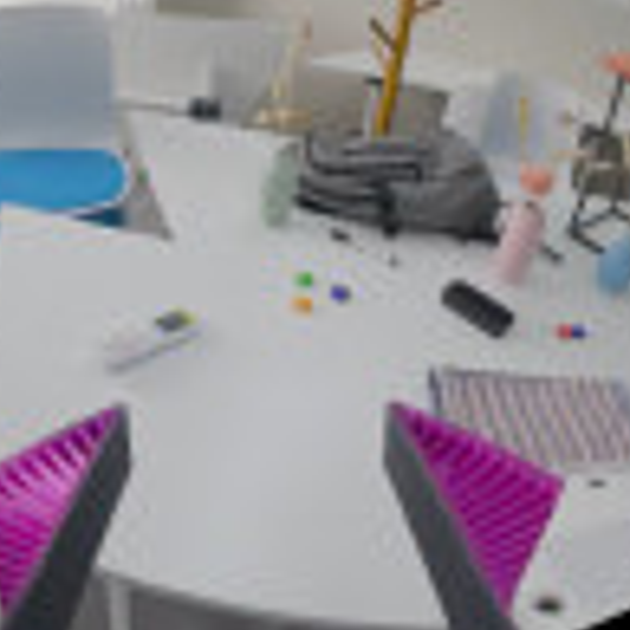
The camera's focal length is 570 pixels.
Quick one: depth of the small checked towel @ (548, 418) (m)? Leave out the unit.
0.759
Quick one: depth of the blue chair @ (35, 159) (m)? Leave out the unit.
1.270
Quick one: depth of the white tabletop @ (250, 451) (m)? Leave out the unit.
0.653
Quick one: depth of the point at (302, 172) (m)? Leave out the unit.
1.141
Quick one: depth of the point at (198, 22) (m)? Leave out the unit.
1.733
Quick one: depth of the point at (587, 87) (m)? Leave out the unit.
2.859
